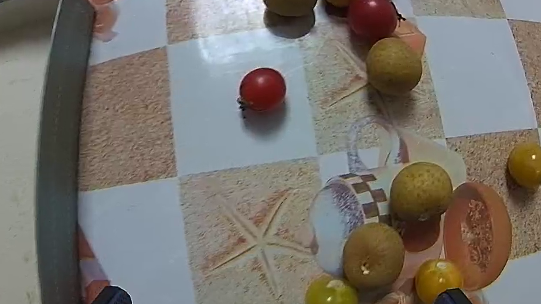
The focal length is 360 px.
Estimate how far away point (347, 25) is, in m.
0.17
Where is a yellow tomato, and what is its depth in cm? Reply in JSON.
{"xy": [435, 276], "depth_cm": 14.1}
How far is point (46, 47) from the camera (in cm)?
16.0
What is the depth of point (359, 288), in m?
0.14
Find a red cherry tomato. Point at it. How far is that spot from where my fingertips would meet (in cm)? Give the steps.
Where the fingertips would meet: at (280, 279), depth ≈ 13.1 cm
Red cherry tomato: at (262, 88), depth ≈ 14.6 cm
Forward = object depth - fingertip depth = 14.6 - 13.1 = 1.5 cm
Right of the fingertips ≈ -0.7 cm
Down from the fingertips ≈ -7.5 cm
Straight-line distance = √(forward² + right² + down²) = √(1.5² + (-0.7)² + (-7.5)²) = 7.7 cm
